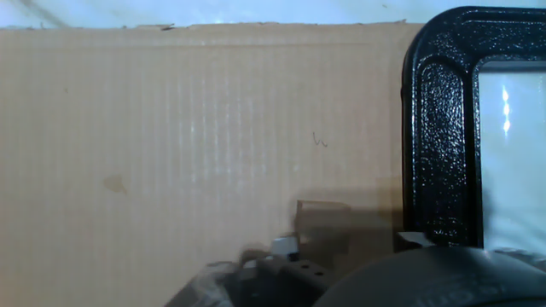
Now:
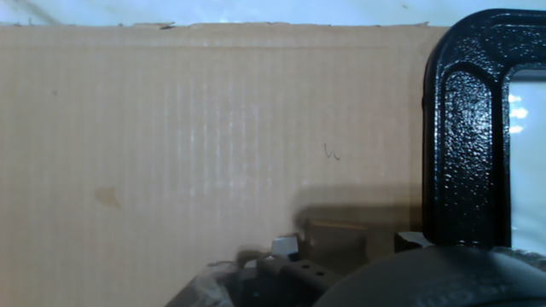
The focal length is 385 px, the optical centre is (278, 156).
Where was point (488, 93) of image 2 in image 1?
[460, 83]
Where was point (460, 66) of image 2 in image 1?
[434, 58]
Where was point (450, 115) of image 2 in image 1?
[425, 104]
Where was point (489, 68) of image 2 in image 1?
[460, 60]
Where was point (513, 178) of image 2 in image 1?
[485, 160]
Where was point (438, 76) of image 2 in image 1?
[415, 68]
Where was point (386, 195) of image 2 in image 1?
[370, 178]
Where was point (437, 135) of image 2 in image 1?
[414, 121]
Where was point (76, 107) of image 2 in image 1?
[85, 103]
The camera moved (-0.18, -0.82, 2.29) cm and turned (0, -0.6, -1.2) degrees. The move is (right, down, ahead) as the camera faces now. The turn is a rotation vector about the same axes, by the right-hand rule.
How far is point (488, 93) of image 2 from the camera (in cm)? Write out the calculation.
In image 1: (460, 83)
Lens distortion: small
Corrected for the turn = (460, 83) rotated by (0, 0.6, 1.2) degrees = (466, 87)
Parallax in x = 466 - 488 = -22 px
Pixels from centre = 466 - 278 = 188 px
Depth = (focal length · move right - pixels from centre · move ahead) / parallax = (385 · (-0.18) - 188 · 2.29) / (-22) = (-69.3 - 430.52) / (-22) = -499.82 / (-22) = 22.7 cm
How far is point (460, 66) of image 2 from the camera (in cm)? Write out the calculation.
In image 1: (434, 58)
Lens distortion: small
Corrected for the turn = (434, 58) rotated by (0, 0.6, 1.2) degrees = (441, 61)
Parallax in x = 441 - 460 = -19 px
Pixels from centre = 441 - 278 = 163 px
Depth = (focal length · move right - pixels from centre · move ahead) / parallax = (385 · (-0.18) - 163 · 2.29) / (-19) = (-69.3 - 373.27) / (-19) = -442.57 / (-19) = 23.3 cm
